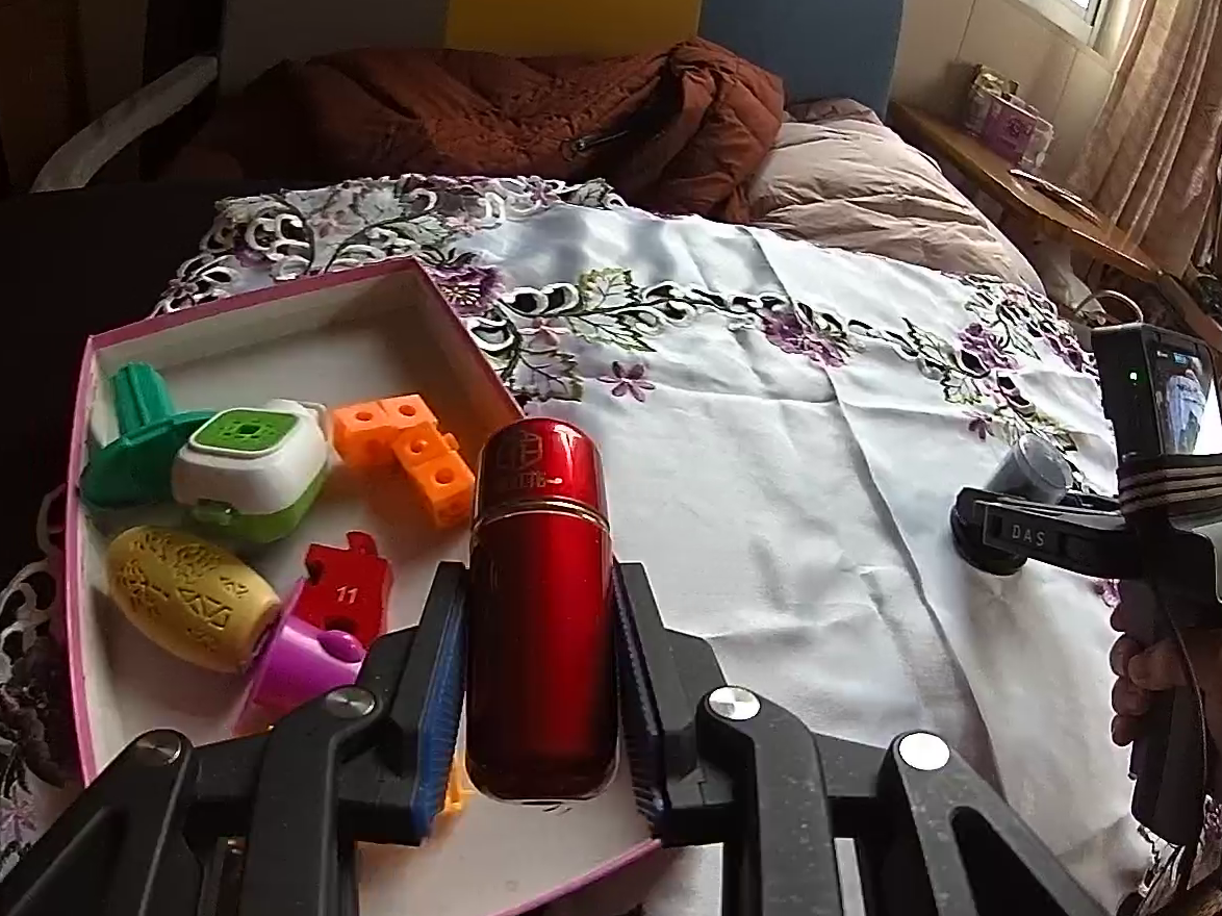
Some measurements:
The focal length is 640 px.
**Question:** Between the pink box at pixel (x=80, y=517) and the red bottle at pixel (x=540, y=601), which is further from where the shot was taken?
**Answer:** the pink box

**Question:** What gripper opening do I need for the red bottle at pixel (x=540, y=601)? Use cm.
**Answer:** about 2.5 centimetres

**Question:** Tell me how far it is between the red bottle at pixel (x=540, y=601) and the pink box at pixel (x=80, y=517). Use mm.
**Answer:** about 213 millimetres

